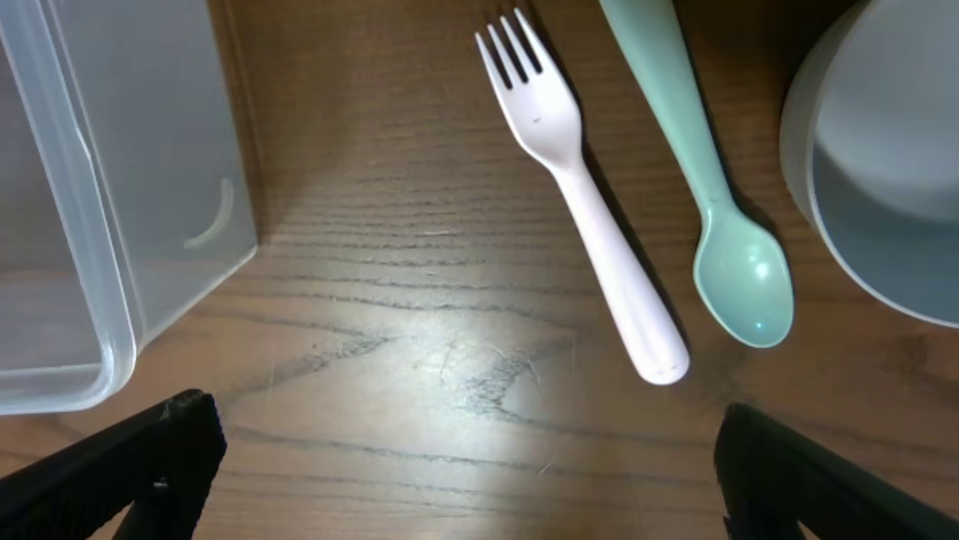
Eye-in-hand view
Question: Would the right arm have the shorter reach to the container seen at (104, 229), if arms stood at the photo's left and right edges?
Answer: no

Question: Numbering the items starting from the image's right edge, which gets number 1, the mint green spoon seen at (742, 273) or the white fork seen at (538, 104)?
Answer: the mint green spoon

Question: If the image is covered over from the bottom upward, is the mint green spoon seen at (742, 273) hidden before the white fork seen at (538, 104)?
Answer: yes

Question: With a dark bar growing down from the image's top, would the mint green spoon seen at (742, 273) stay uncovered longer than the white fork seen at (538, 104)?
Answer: yes

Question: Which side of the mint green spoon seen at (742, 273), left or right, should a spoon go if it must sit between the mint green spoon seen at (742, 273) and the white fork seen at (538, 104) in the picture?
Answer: left

